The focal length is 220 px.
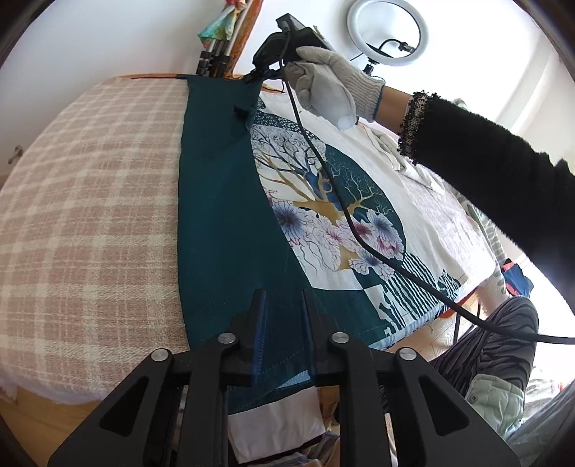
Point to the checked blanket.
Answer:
(90,215)

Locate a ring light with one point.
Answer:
(388,32)

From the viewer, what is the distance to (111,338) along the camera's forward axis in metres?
0.083

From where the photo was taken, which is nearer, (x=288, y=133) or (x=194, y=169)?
(x=194, y=169)

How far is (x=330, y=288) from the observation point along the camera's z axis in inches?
6.11

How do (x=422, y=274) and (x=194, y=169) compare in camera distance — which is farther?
(x=422, y=274)

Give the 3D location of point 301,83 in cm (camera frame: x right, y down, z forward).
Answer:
(2.6, -23.0, 26.9)

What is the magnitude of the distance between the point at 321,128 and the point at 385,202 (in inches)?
7.45

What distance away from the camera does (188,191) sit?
16.0cm

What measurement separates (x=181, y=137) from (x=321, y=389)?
1.733ft

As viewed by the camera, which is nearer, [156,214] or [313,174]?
[156,214]

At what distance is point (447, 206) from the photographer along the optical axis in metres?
0.469

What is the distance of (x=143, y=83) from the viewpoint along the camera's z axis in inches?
11.22

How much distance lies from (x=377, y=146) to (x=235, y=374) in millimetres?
522

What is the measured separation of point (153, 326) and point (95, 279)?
0.049 meters

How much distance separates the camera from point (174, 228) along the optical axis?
0.140 meters

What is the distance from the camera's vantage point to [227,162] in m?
0.193

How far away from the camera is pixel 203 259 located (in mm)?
131

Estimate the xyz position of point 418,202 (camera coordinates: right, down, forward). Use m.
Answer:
(0.250, -0.067, 0.353)
